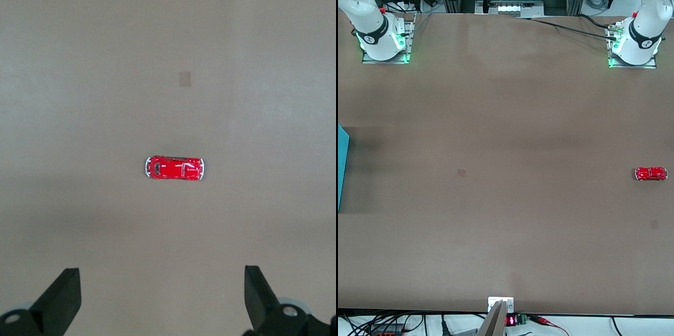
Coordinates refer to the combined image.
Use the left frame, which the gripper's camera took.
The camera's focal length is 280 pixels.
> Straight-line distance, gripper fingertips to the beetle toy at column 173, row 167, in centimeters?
Roughly 39.0 centimeters.
